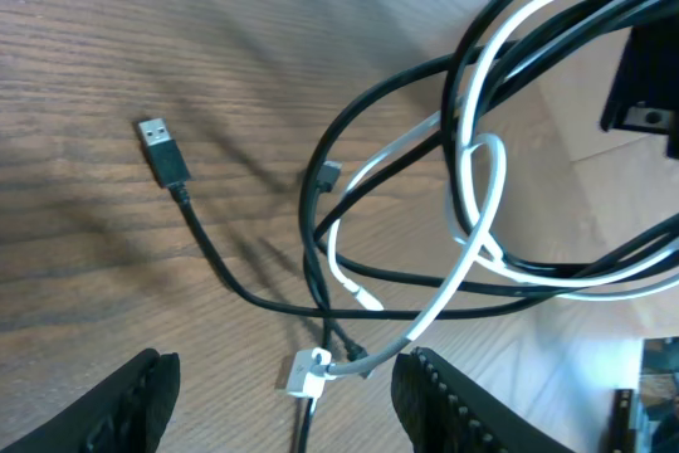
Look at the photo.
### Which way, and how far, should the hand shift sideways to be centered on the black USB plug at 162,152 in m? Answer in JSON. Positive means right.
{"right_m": -0.062}

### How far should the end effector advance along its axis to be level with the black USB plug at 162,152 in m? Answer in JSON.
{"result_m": 0.126}

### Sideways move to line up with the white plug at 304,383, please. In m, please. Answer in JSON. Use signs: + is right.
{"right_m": 0.008}

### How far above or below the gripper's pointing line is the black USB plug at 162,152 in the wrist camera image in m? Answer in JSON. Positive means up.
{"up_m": 0.016}

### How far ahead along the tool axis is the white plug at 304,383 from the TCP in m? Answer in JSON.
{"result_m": 0.079}

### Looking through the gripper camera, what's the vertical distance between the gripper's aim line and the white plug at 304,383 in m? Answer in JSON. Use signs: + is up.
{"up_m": -0.089}

